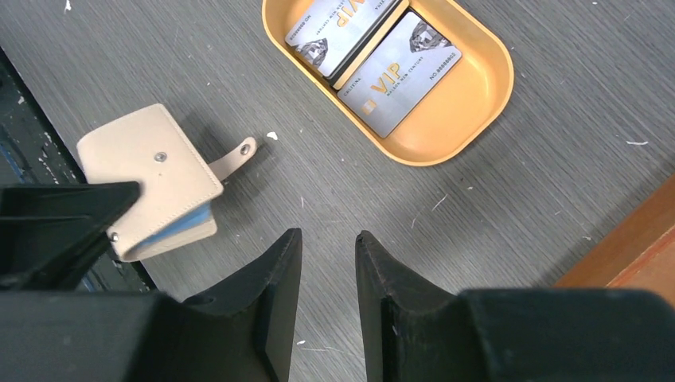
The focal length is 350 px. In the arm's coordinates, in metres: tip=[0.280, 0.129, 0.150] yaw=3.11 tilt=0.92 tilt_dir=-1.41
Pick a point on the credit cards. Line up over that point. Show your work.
Credit cards: pixel (398, 83)
Going straight down, the gripper lands at: (369, 220)
Error right in the picture ≈ 0.025 m
Error up in the picture ≈ 0.106 m
Picture right, in the arm's axes = (cos(yaw), sin(yaw)) = (cos(3.11), sin(3.11)) = (-1.000, 0.032)
Picture up, in the arm's axes = (-sin(yaw), cos(yaw)) = (-0.032, -1.000)
Move = error right × picture right + error up × picture up = 0.025 × (-1.000, 0.032) + 0.106 × (-0.032, -1.000) = (-0.028, -0.105) m
Target = tip + move = (0.280, 0.129) + (-0.028, -0.105) = (0.252, 0.024) m
Distance to move = √((-0.028)² + (-0.105)²) = 0.109 m
Already lined up (within 0.02 m)? 0.109 ≥ 0.02, so no
